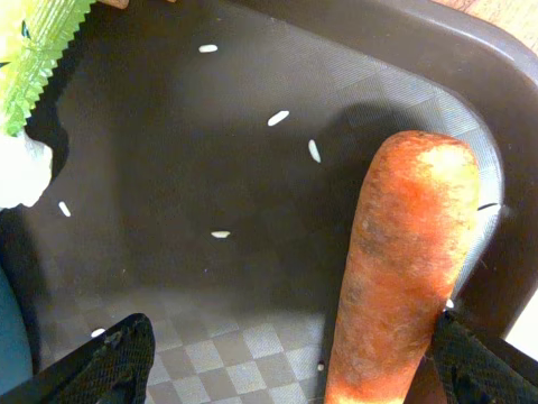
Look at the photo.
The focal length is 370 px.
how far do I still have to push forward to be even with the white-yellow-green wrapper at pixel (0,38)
3.4 centimetres in the pointing direction.

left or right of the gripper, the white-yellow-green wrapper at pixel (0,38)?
For the white-yellow-green wrapper at pixel (0,38), it's left.

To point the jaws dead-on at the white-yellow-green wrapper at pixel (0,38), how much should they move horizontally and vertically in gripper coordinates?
It's 7.6 centimetres left and 6.9 centimetres up in the gripper's frame.

